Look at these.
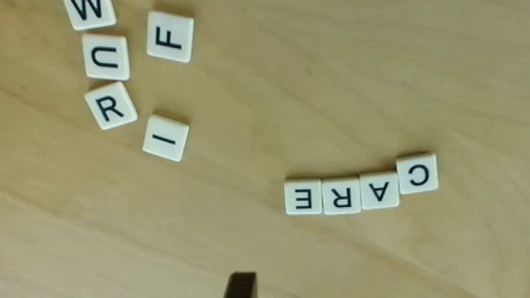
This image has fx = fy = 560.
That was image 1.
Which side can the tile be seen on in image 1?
left
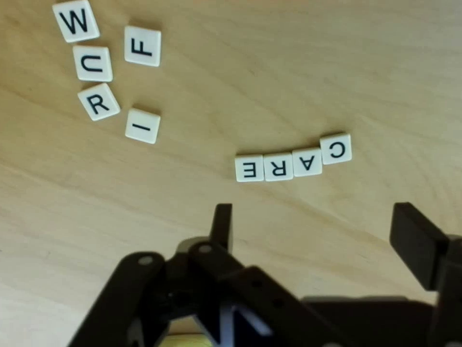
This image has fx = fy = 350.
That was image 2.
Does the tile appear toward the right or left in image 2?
left
